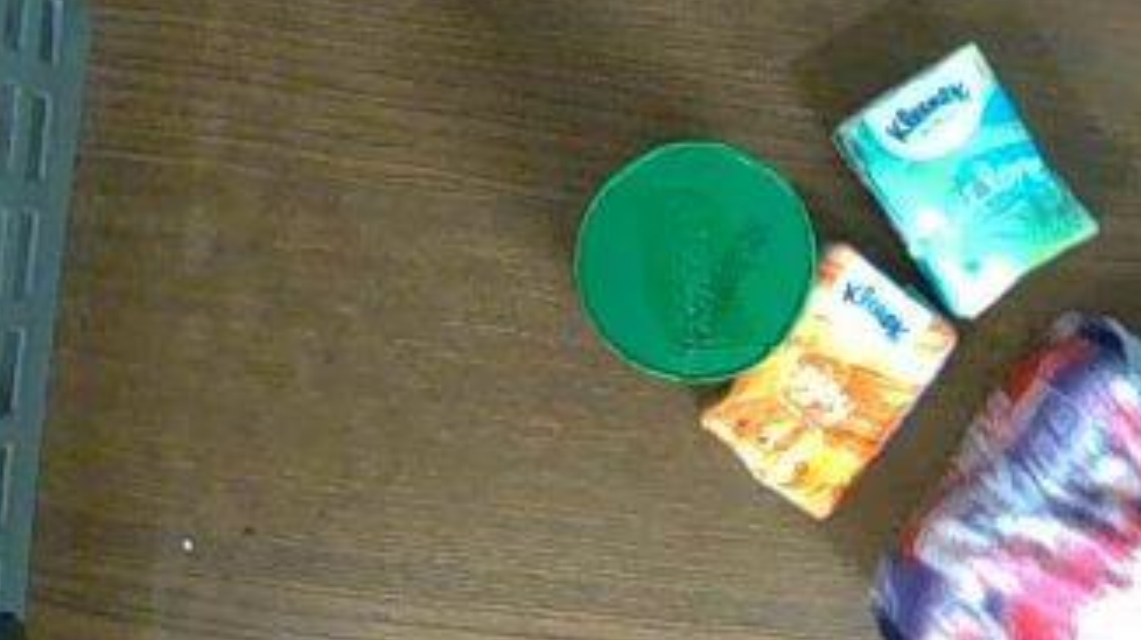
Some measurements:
(1) Taking the green lid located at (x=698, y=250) as reference, does the teal packet lie to the right or left of it in the picture?
Solution: Right
(2) For moving the green lid to the teal packet, state the direction in the image: up or down.
Solution: Up
(3) Is the teal packet thinner than 0.1 meters in width? Write 1 for yes and 0 for no.
Solution: 1
(4) Is the green lid wider than 0.12 meters in width? Write 1 for yes and 0 for no.
Solution: 0
